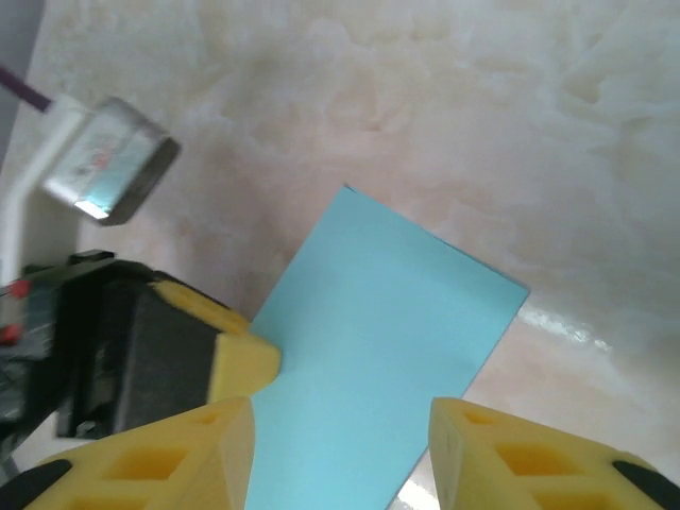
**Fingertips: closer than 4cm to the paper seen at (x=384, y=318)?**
Nope.

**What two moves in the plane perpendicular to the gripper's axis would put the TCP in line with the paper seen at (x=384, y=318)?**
Right by 1.8cm, down by 2.5cm.

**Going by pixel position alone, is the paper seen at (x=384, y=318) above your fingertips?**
Yep.

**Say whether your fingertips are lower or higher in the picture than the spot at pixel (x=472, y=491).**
Higher.

